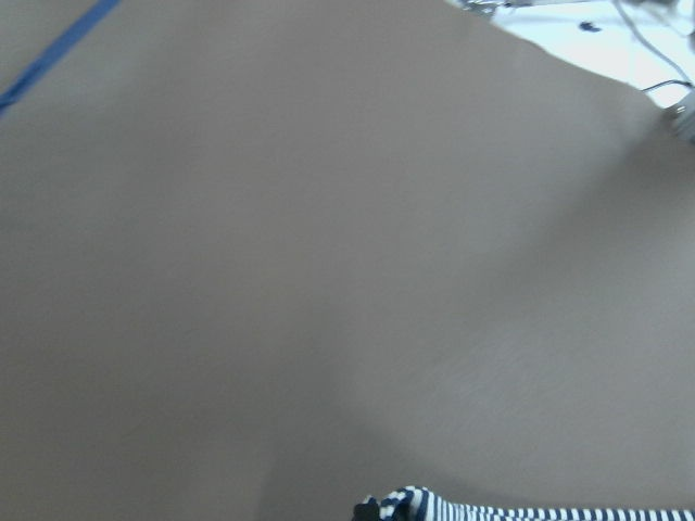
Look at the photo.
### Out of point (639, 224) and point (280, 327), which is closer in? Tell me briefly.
Should be point (280, 327).

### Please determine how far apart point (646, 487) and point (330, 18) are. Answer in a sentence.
It comes to 0.305 meters.

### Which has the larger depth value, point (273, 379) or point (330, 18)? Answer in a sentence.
Point (330, 18) is farther.

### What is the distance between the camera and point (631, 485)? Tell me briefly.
Maybe 0.227 meters.

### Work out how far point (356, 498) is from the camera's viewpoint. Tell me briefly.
Estimated at 0.202 meters.

